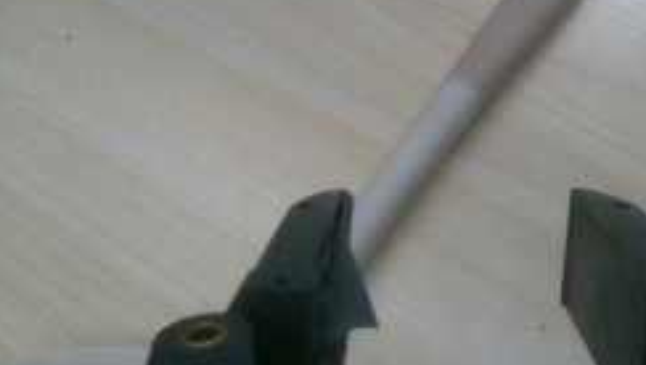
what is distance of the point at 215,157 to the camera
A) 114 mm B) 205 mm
B
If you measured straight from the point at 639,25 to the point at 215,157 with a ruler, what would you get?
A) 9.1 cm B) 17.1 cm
B
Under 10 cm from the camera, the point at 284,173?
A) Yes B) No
B
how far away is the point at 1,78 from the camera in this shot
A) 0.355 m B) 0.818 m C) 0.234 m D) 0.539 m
C
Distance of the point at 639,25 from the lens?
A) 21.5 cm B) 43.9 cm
A
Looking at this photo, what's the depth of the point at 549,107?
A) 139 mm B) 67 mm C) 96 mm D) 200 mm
D
